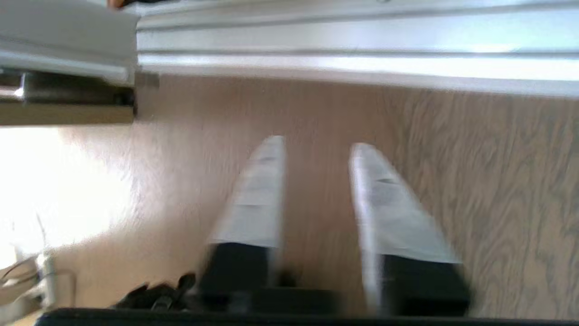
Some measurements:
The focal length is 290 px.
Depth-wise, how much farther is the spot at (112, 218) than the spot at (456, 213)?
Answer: ~44.3 centimetres.
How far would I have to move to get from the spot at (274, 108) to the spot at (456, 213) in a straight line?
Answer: ~32.2 centimetres.
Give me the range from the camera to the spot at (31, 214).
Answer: ~113.3 centimetres.
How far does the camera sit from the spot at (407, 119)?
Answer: ~40.4 centimetres.
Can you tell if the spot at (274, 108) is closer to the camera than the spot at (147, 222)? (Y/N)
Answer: Y.
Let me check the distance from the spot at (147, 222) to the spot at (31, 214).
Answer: ~75.2 centimetres.
